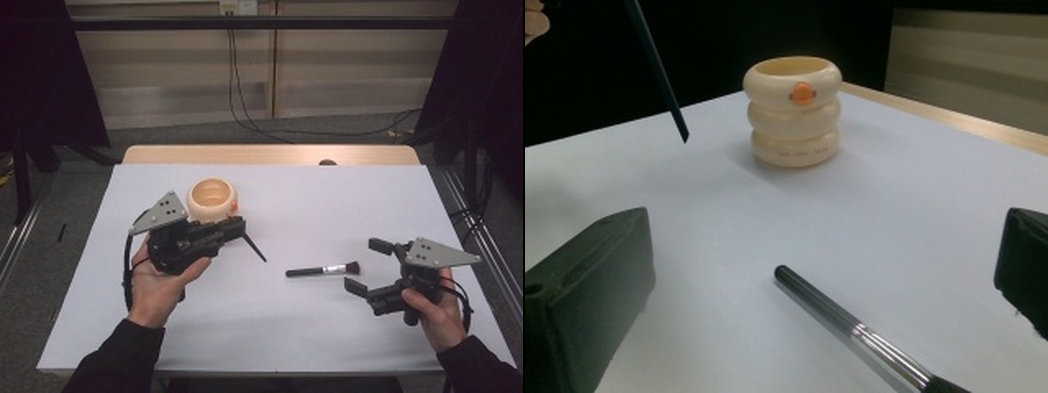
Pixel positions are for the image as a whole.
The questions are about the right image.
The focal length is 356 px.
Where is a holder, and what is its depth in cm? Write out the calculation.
Pixel: (793, 112)
Opposite edges: (748, 112), (839, 112)
Span in pixels = 839 - 748 = 91 px
True span ≈ 9.6 cm
Distance = focal length · true span / span in pixels = 356 · 9.6 / 91 = 37.6 cm
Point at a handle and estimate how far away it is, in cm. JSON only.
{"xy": [854, 333], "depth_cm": 20.2}
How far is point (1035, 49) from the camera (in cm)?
121.2
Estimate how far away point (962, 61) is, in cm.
141.1
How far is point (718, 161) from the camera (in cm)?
41.4
